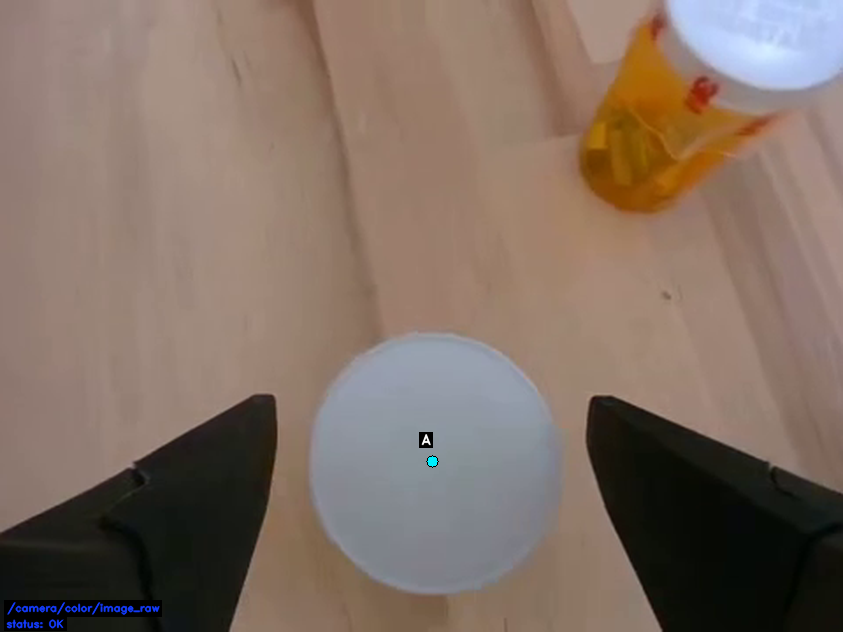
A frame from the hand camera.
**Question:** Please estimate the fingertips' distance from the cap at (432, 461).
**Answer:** 0.010 m

